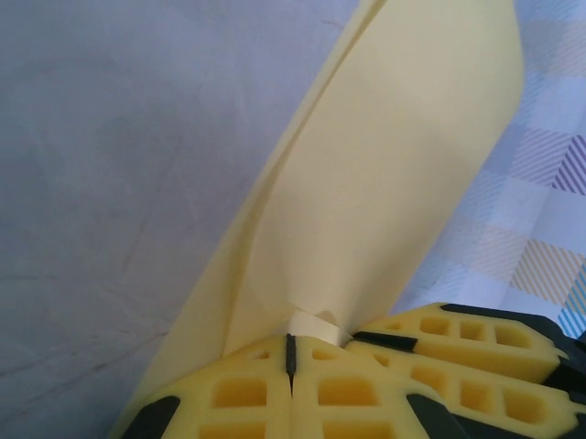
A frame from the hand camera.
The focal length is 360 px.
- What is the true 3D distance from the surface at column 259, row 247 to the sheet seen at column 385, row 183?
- 4.9 cm.
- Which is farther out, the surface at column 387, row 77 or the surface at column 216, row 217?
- The surface at column 387, row 77.
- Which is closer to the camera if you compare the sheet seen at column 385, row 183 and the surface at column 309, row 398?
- The surface at column 309, row 398.
